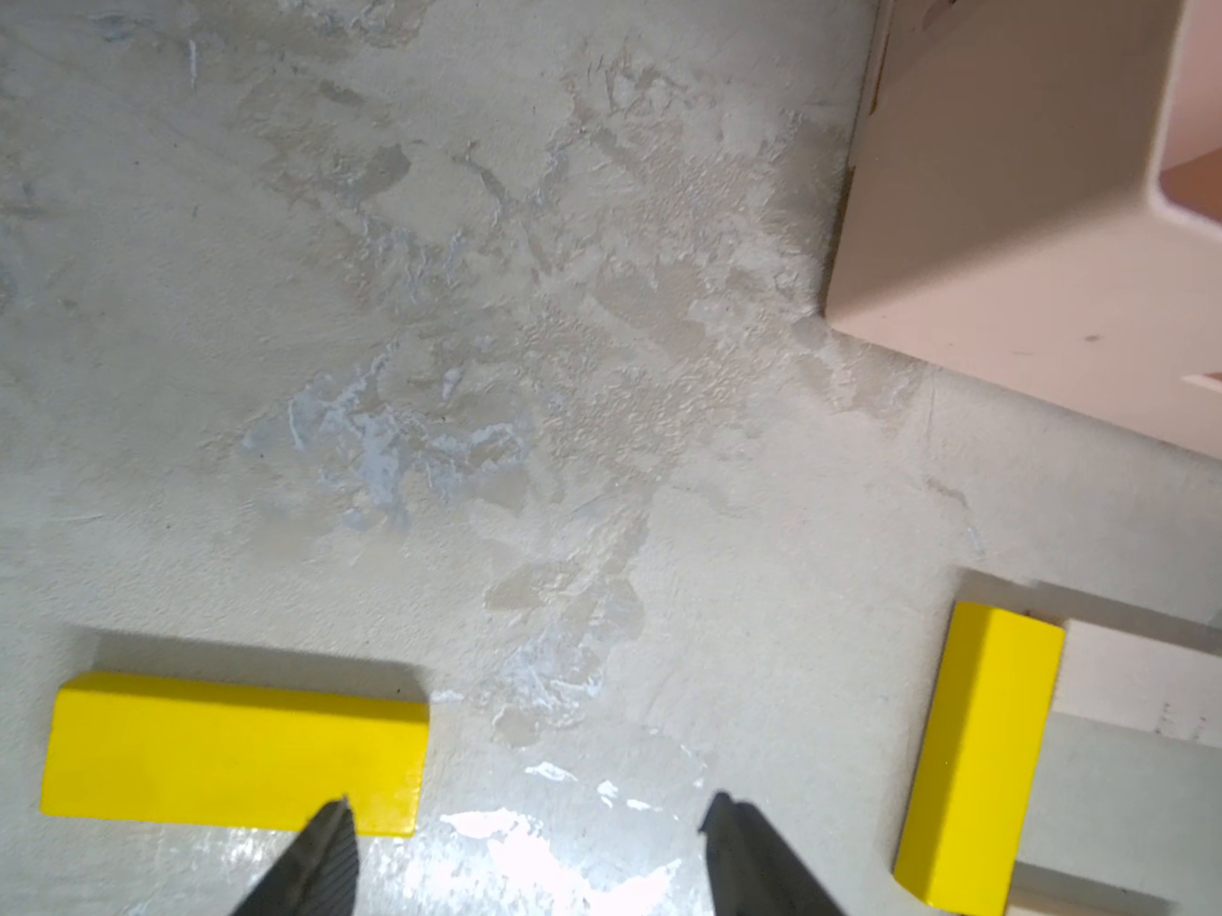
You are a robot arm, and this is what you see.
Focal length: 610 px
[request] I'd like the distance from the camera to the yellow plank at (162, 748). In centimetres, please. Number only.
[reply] 15.1
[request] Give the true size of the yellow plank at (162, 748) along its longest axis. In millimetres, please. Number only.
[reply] 90
